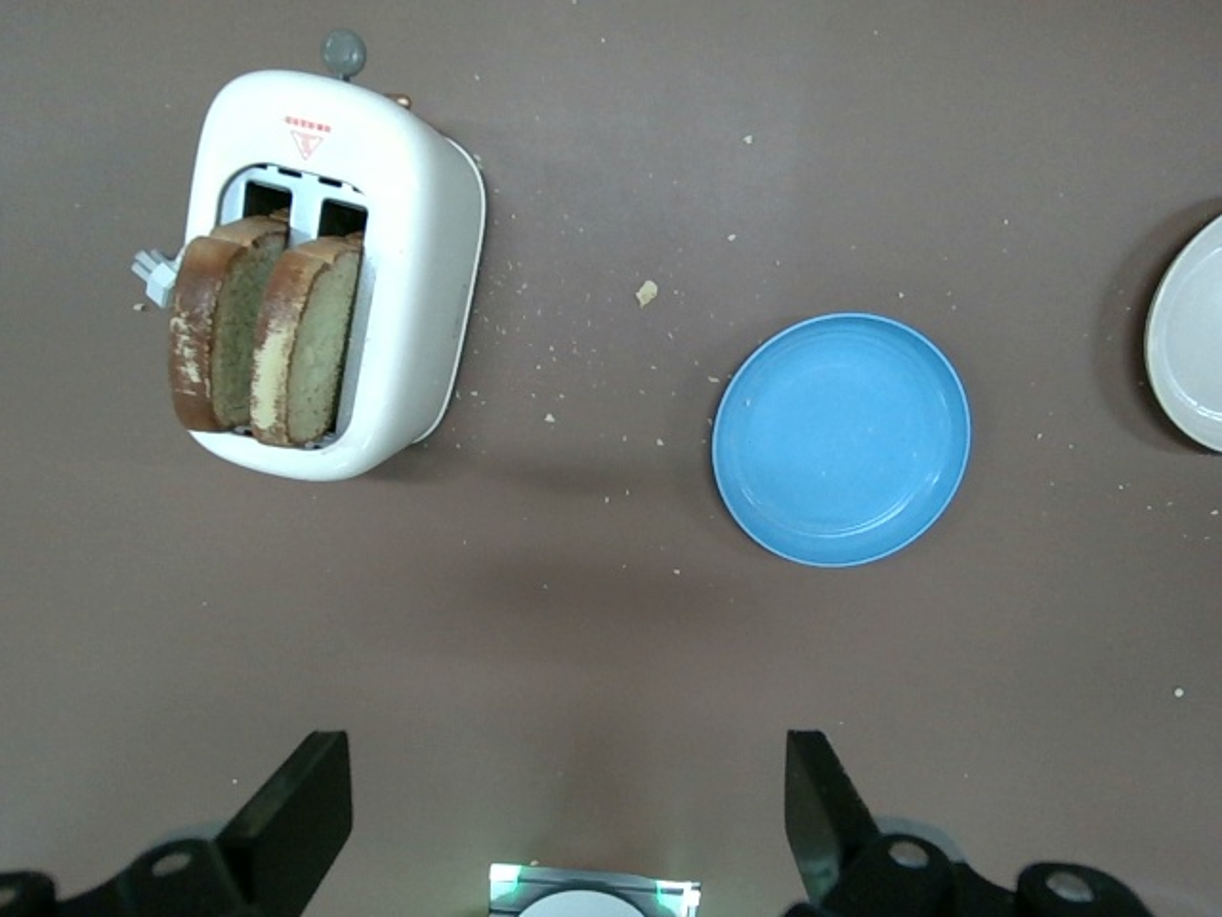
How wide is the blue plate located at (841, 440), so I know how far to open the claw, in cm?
I'd put it at 20.0 cm.
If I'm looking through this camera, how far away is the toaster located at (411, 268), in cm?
40.7 cm or so.
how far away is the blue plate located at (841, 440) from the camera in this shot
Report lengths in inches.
Somewhere near 23.0 in.
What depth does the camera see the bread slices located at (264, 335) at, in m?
That's 0.341 m.
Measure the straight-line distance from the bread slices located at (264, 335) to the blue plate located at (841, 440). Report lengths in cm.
Around 41.9 cm, point to point.
